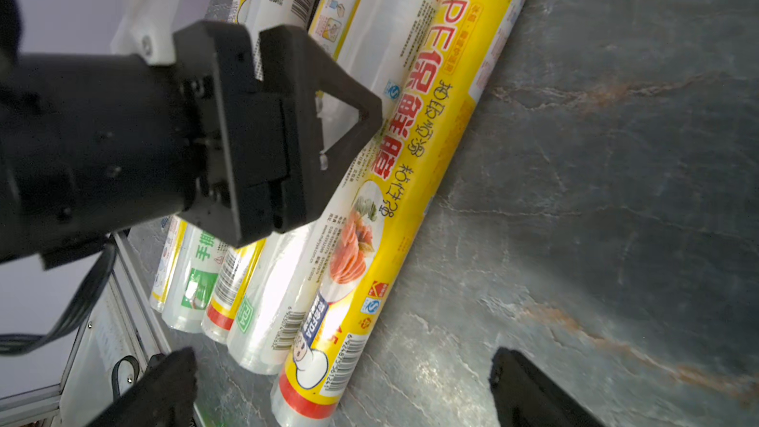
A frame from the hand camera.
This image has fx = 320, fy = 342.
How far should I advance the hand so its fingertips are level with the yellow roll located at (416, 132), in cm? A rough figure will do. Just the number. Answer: 10
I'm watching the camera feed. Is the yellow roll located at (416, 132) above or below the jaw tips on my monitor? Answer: above
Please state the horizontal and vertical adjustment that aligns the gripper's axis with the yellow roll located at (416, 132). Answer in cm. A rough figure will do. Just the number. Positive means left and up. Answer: (-4, 4)
